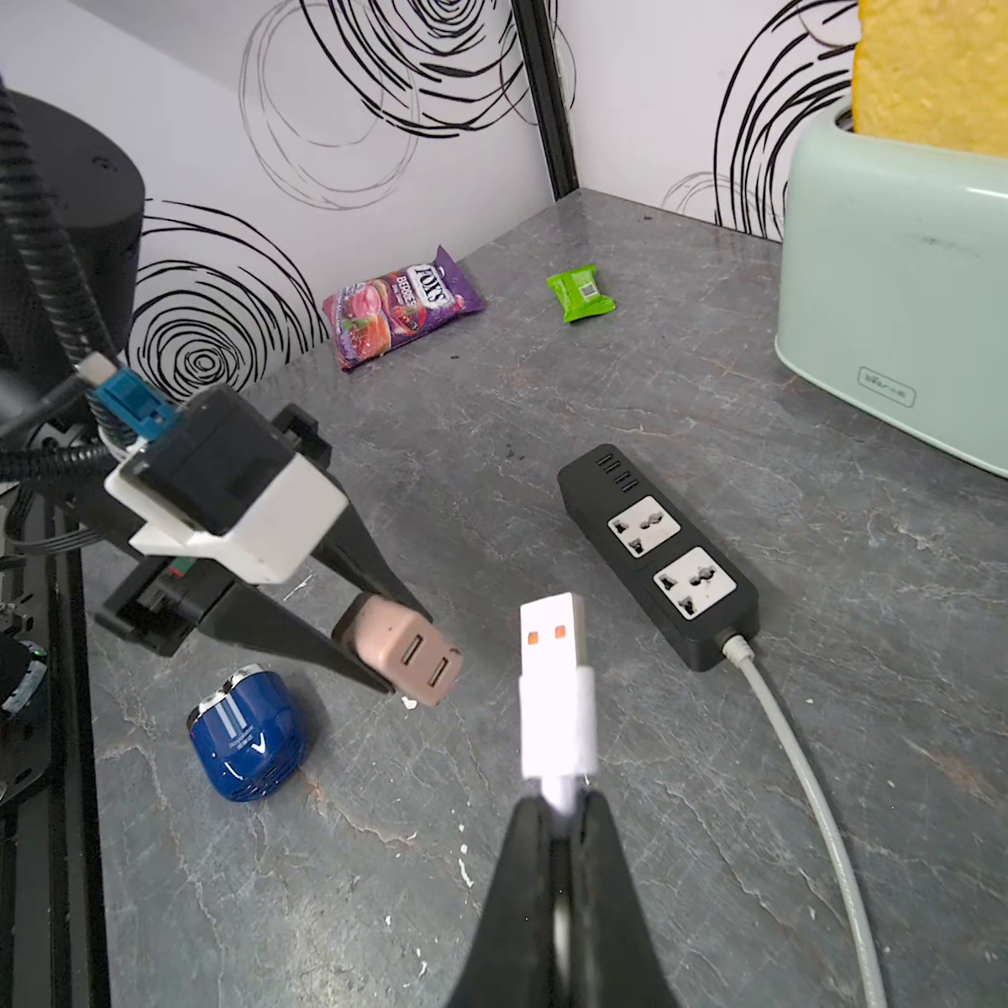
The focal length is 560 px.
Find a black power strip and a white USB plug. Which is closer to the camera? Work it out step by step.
Black power strip: pixel (673, 569), depth ≈ 32.6 cm
White USB plug: pixel (555, 674), depth ≈ 9.4 cm
Comparison: 9.4 < 32.6
Closer to the camera: white USB plug
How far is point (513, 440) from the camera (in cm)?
47.8
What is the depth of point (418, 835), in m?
0.297
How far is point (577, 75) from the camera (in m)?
0.719
